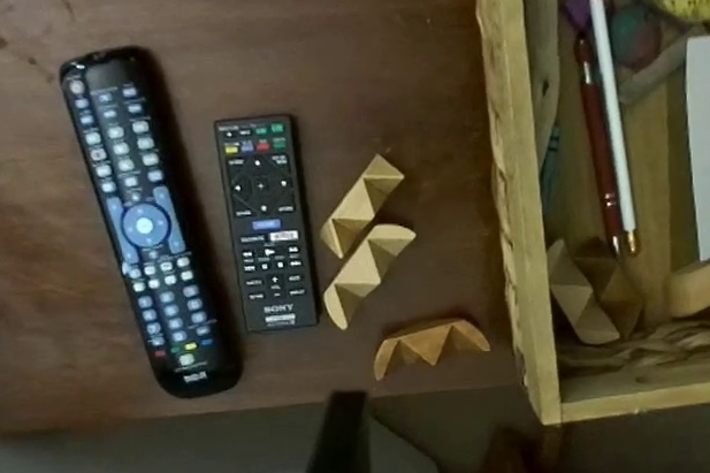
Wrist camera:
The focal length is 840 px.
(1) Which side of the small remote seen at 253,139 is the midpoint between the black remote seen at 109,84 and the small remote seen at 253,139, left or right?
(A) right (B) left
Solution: B
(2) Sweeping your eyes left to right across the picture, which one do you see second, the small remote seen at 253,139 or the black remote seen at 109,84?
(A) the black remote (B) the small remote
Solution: B
